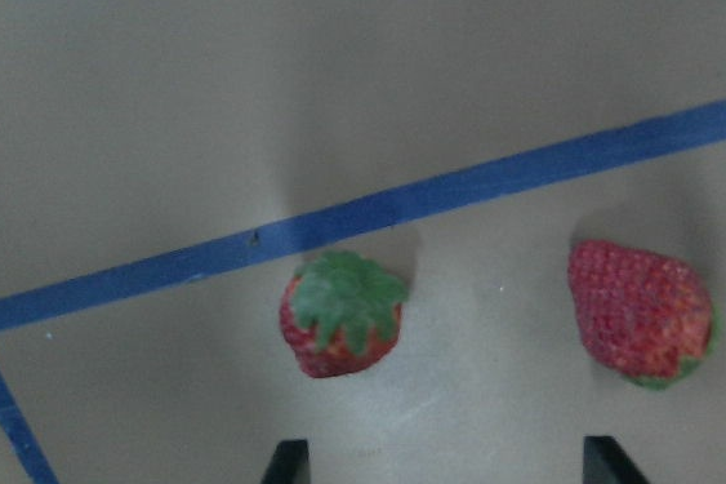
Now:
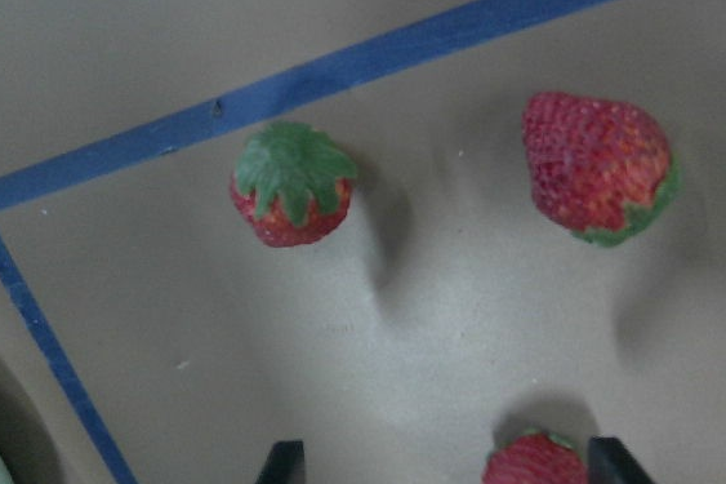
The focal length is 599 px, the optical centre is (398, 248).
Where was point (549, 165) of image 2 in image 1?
[608, 318]
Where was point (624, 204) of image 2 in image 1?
[681, 358]
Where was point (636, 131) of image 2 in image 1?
[689, 289]
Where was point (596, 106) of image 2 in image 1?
[647, 262]
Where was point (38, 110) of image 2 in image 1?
[52, 232]
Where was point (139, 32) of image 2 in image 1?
[176, 162]
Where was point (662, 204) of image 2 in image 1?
[707, 354]
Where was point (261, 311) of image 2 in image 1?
[284, 437]
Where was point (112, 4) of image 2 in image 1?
[149, 133]
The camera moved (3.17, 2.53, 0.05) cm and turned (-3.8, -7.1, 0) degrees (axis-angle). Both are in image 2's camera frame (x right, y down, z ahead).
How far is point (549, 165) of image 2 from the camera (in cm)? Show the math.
Same point in image 1: (608, 318)
Lens distortion: small
Corrected for the turn = (608, 318) rotated by (3.8, 7.1, 0) degrees = (694, 281)
Disparity in x = 694 − 549 = 145 px
Pixels from centre = 694 − 398 = 296 px
Depth = (focal length × move right − pixels from centre × move ahead) / disparity = (599 × 3.17 − 296 × 0.05) / 145 = (1898.83 − 14.8) / 145 = 1884.03 / 145 = 13.0 cm
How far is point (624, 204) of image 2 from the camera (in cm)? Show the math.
Same point in image 1: (681, 358)
Lens distortion: small
Corrected for the turn = (681, 358) rotated by (3.8, 7.1, 0) degrees = (774, 324)
Disparity in x = 774 − 624 = 150 px
Pixels from centre = 774 − 398 = 376 px
Depth = (focal length × move right − pixels from centre × move ahead) / disparity = (599 × 3.17 − 376 × 0.05) / 150 = (1898.83 − 18.8) / 150 = 1880.03 / 150 = 12.5 cm
